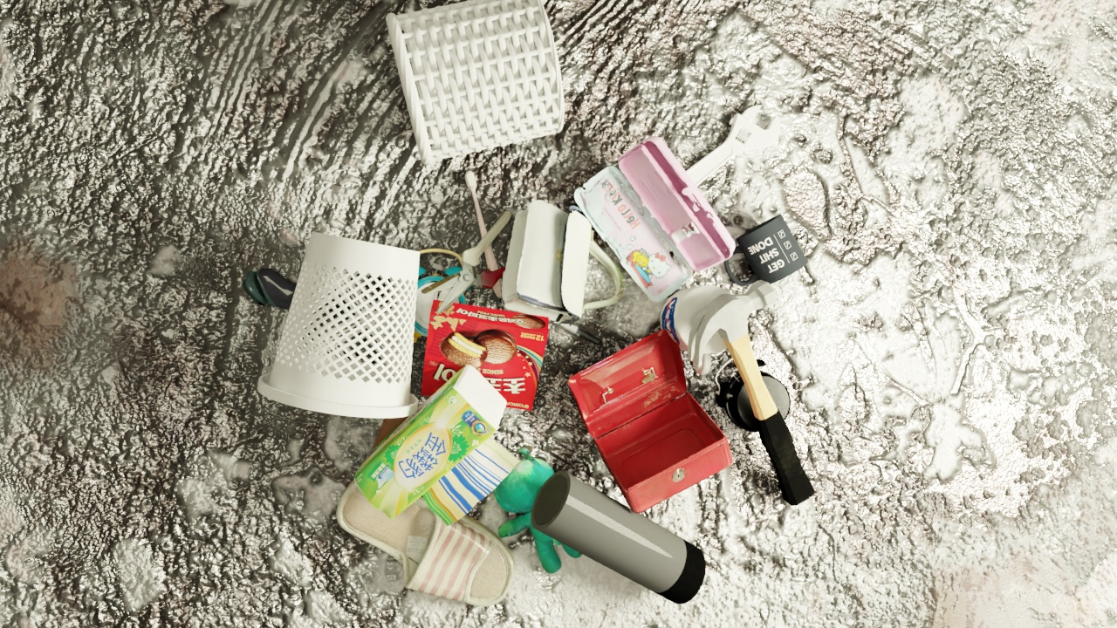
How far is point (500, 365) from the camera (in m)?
1.049
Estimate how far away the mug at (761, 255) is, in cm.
113.2
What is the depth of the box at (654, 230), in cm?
111.4
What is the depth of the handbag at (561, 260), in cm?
108.5
